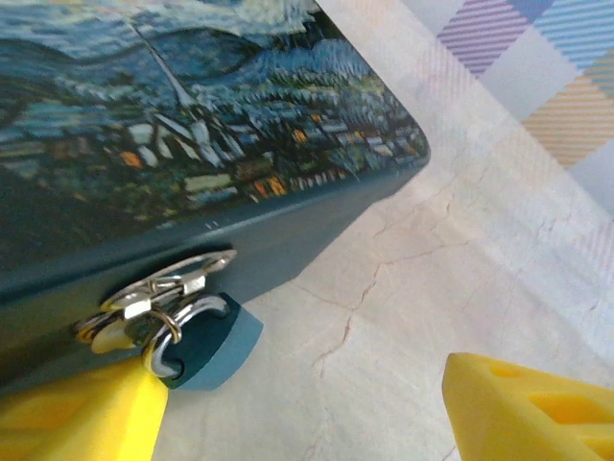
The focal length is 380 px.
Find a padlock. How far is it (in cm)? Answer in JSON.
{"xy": [213, 349], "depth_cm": 9.0}
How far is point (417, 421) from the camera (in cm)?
14.7
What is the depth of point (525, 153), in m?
0.416
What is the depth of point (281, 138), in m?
0.083
